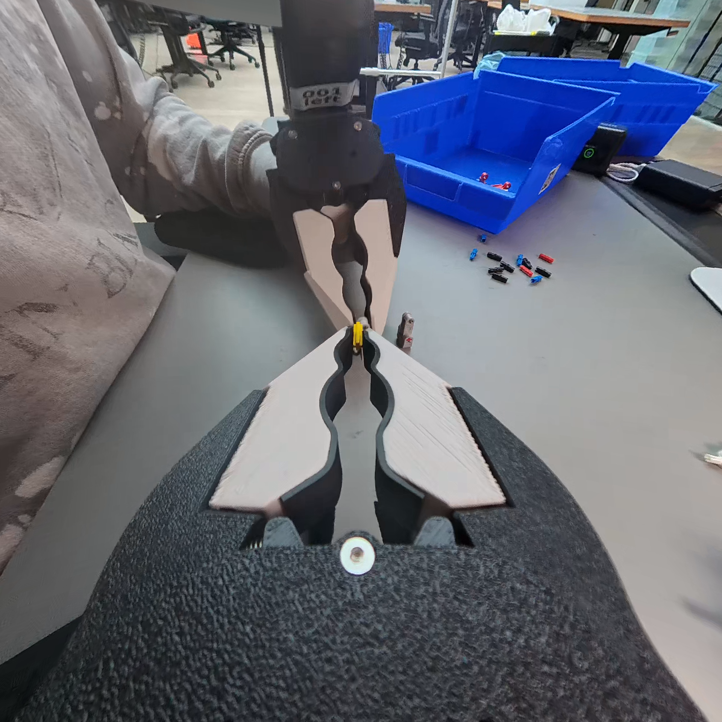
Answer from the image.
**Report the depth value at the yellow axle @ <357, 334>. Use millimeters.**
138 millimetres

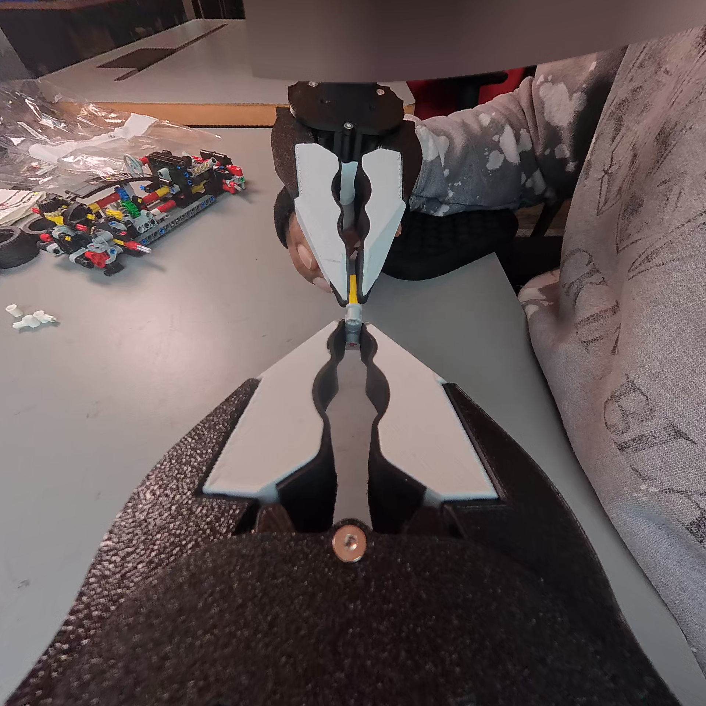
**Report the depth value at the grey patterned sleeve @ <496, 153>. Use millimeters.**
303 millimetres

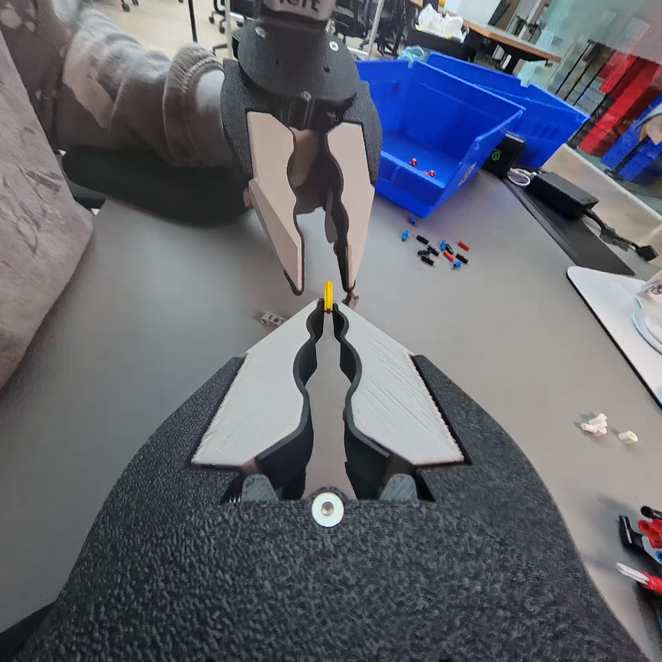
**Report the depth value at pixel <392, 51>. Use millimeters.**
4244 millimetres

